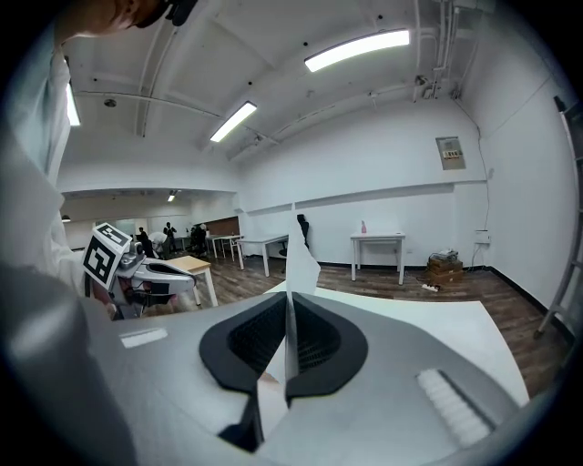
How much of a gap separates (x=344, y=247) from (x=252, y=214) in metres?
2.544

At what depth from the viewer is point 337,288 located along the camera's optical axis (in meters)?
1.799

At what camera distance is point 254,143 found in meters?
2.696

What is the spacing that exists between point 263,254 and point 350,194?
1.866m

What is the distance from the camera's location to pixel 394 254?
1.911 meters

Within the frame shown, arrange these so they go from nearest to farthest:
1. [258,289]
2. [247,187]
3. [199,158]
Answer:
[258,289] → [199,158] → [247,187]

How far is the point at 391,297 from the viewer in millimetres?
1319

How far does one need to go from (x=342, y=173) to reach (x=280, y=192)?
1.413 m

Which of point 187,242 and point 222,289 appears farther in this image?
point 187,242

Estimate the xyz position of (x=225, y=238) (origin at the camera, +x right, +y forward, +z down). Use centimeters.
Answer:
(-184.7, 366.1, 29.1)

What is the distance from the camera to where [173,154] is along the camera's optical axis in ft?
7.385

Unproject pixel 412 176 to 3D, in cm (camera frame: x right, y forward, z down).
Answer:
(176.8, 155.4, -75.4)

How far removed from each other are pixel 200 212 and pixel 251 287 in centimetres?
502.9

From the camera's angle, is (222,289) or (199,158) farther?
(199,158)

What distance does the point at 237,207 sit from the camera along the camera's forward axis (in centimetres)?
370.8

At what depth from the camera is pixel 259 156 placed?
10.647ft

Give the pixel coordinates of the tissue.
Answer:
[299,254]

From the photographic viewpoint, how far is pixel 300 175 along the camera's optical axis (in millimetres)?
2660
